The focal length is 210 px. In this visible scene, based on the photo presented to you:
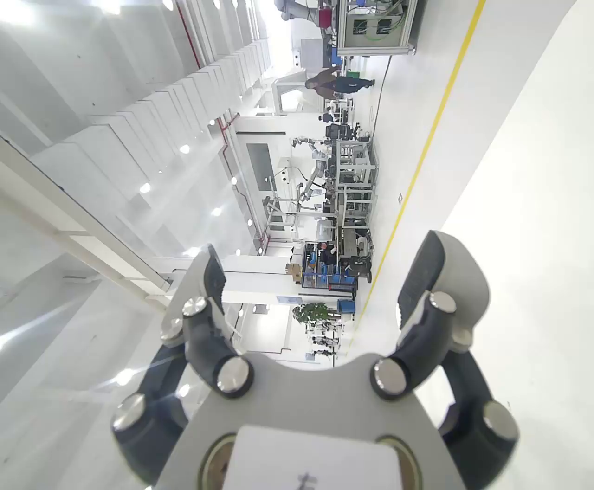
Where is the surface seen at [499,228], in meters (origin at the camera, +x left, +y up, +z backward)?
(-0.352, 0.001, -0.394)

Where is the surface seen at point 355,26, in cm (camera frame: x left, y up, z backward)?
(-46.1, 227.7, -233.0)

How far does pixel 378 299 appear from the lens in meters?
3.705

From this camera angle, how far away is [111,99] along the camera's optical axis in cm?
336.8

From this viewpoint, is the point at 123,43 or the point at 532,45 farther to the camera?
the point at 123,43

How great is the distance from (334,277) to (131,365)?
4617mm

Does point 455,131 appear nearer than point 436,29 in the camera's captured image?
Yes

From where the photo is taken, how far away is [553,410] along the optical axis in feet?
0.940

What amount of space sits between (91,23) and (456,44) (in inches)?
187.05

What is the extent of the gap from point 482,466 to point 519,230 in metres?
0.432

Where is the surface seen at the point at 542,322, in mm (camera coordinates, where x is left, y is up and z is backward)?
(-341, -141, -310)

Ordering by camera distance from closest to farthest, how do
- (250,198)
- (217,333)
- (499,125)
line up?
(217,333) < (499,125) < (250,198)

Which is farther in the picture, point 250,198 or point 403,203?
point 250,198

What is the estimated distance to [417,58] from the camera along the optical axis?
2279 millimetres

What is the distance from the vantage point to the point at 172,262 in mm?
4934

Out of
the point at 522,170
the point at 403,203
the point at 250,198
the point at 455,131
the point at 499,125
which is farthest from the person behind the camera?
the point at 250,198

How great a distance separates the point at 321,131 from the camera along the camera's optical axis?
20.573ft

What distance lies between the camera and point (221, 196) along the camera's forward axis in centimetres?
614.4

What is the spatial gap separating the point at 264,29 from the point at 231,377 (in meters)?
7.837

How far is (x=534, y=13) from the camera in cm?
100.1

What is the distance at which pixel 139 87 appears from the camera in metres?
3.725

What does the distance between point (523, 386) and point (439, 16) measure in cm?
276.2

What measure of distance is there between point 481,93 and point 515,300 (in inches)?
63.89
